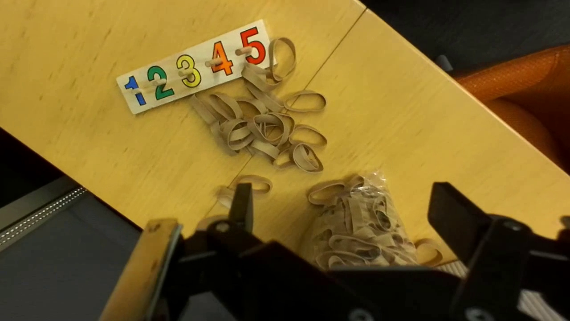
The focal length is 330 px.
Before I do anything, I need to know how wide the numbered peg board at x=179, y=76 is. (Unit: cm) 5.2
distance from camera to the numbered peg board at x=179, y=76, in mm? 420
